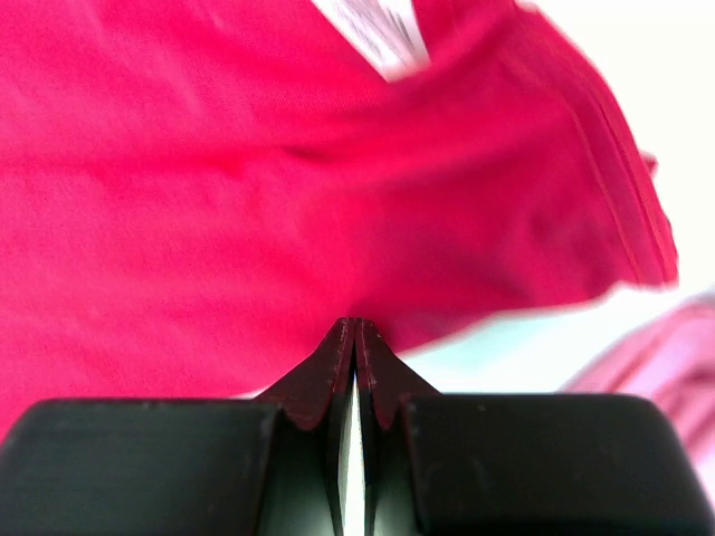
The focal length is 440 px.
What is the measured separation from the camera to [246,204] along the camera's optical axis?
0.145m

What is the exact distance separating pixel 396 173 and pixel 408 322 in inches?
2.04

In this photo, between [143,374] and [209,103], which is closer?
[209,103]

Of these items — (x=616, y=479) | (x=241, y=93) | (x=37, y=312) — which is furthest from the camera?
(x=37, y=312)

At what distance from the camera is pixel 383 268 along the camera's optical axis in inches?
5.90

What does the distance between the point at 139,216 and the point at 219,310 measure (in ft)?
0.136

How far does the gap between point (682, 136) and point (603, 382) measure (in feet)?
0.300

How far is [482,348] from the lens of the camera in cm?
16.8

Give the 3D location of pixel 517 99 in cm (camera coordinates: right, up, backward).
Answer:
(5.1, 5.2, -13.7)

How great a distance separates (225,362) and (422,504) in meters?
0.141

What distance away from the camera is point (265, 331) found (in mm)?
156

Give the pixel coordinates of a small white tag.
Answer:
[374,27]

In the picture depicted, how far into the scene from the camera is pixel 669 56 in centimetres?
12.9

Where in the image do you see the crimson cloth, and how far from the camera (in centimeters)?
(225, 202), 14.5 centimeters

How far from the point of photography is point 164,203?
145 millimetres

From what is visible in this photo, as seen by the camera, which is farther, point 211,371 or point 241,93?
point 211,371

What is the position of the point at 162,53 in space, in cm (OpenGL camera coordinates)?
(-5.8, 6.4, -13.1)

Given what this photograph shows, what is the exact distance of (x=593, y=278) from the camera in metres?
0.155

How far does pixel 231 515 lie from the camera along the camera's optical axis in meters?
0.028
